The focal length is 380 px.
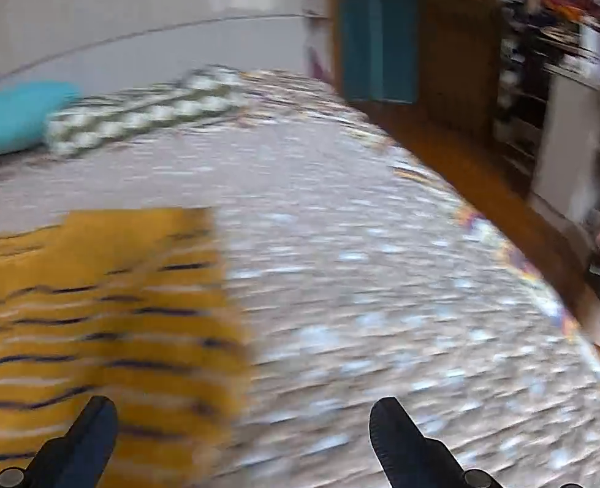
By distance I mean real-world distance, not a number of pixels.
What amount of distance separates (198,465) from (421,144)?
222.8 cm

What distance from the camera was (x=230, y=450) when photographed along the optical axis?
18.5 centimetres

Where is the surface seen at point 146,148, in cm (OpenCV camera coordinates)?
(-26.7, -17.7, 61.9)

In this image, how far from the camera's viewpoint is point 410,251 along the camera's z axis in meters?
0.340

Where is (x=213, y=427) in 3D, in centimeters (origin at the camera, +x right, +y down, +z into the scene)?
(-4.7, 10.4, 19.1)

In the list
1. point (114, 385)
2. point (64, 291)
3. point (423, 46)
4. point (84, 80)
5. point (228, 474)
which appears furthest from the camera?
point (423, 46)

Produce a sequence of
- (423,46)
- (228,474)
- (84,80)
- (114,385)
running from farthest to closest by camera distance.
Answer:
(423,46)
(84,80)
(114,385)
(228,474)

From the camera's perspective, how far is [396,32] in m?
2.777

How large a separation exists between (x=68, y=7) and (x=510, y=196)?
2449 millimetres

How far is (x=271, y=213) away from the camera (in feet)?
1.330

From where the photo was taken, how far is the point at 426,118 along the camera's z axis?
104.61 inches

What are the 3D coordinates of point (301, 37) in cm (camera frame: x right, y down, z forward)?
(5.1, -119.8, 195.4)

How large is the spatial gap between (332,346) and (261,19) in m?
2.091

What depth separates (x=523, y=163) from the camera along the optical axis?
1884mm

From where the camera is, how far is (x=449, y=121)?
262.0cm

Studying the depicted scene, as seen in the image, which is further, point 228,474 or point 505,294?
point 505,294

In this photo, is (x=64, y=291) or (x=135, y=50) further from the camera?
(x=135, y=50)

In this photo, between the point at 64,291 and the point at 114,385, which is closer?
the point at 114,385

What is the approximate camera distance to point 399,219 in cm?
38.8

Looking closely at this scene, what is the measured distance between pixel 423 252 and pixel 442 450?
27.6 cm

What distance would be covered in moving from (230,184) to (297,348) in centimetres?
28.3

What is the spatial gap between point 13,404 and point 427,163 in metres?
1.988

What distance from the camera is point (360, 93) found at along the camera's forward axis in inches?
119.40
